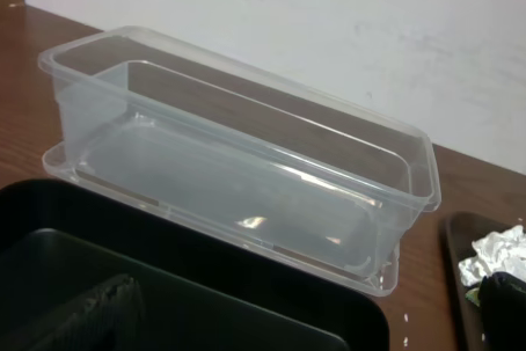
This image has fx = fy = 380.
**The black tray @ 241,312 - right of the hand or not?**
No.

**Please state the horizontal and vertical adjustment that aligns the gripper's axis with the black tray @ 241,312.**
Left: 5 centimetres, down: 14 centimetres.

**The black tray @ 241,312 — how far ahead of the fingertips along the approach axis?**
12 centimetres.

